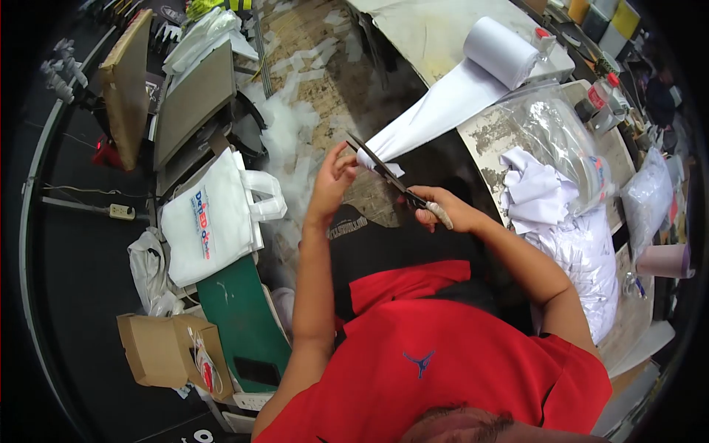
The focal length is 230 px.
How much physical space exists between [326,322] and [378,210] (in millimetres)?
923

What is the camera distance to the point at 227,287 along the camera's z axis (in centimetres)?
56.7

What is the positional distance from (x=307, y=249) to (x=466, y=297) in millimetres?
345

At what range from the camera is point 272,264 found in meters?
1.38

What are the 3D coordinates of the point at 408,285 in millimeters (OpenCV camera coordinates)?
(114, 147, 464)

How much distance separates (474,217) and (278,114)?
1.61m

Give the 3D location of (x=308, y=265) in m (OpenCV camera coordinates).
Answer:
(-0.083, 0.086, 0.391)

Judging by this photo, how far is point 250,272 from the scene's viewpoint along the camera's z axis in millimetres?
559

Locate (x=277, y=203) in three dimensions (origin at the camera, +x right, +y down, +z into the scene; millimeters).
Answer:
(-221, -37, 621)

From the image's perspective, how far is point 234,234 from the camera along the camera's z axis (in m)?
0.52

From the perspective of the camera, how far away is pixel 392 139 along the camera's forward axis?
1.275 ft

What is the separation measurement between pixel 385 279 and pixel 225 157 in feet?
1.76

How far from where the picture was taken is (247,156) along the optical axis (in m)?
1.27

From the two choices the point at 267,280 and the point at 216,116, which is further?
the point at 267,280

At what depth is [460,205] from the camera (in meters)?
0.34

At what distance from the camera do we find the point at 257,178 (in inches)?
23.75

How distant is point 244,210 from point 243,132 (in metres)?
1.38

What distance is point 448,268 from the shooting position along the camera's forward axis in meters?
0.47

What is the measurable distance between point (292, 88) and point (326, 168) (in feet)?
5.04
